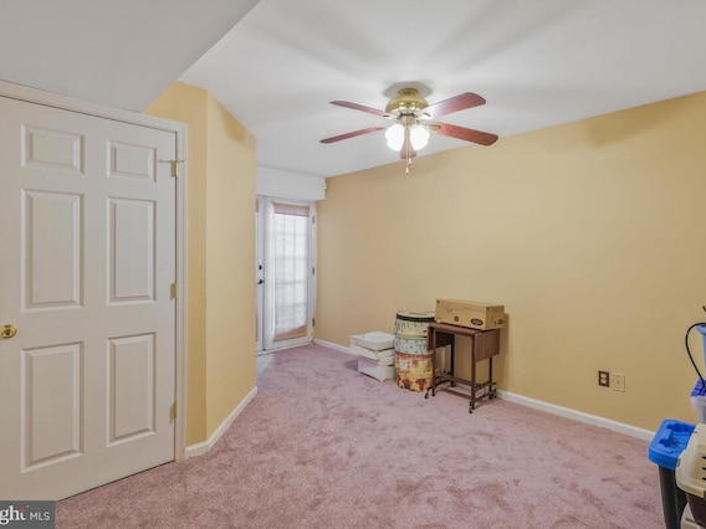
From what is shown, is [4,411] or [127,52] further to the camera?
[4,411]

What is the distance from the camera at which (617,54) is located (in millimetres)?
1849

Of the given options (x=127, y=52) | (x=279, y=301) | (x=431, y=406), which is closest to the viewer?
(x=127, y=52)

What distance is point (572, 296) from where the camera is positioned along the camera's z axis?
2.85 meters

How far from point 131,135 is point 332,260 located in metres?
3.23

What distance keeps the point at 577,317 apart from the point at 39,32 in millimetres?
3442

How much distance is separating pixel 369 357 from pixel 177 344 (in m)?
2.02

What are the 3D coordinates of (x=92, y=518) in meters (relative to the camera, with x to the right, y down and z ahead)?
(-1.24, 1.21, 1.81)

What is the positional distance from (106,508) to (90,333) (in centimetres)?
87

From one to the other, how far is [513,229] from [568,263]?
21.0 inches

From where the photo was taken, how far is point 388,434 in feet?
8.67

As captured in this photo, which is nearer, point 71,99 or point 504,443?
point 71,99

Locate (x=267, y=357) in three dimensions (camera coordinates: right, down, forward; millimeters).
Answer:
(-1057, 1161, 4670)

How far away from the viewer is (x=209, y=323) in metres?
2.49

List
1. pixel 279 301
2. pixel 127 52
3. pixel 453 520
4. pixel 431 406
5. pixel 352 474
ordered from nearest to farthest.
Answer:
pixel 127 52, pixel 453 520, pixel 352 474, pixel 431 406, pixel 279 301

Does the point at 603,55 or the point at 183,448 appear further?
the point at 183,448

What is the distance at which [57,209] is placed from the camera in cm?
192

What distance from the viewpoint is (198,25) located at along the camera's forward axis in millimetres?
1299

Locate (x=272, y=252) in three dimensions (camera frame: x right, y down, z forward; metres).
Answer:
(-1.05, -0.16, 4.92)

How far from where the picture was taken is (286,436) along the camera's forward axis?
8.58ft

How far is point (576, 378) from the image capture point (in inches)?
111

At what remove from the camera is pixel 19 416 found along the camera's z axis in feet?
6.05

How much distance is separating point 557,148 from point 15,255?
3540 millimetres
